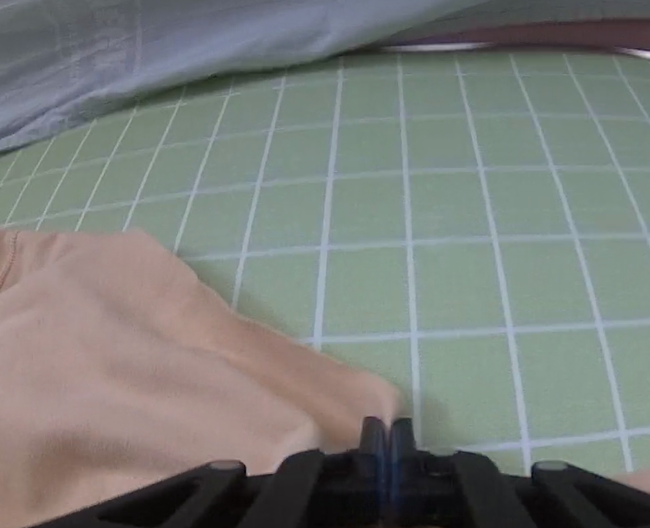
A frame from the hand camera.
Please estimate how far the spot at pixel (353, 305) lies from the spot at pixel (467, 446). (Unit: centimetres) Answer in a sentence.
The distance from the spot at pixel (353, 305) to the spot at pixel (467, 446) is 7.4cm.

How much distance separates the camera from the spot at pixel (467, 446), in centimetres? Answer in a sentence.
The depth of the spot at pixel (467, 446) is 16.1cm.

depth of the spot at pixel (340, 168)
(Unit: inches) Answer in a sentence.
The distance from the camera to the spot at pixel (340, 168) is 10.2in.

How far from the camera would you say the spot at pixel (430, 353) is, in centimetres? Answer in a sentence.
Looking through the camera, the spot at pixel (430, 353) is about 18.6cm away.

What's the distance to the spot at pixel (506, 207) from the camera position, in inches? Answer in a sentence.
The z-distance from the camera to the spot at pixel (506, 207) is 8.8in.

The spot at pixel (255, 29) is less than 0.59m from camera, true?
yes

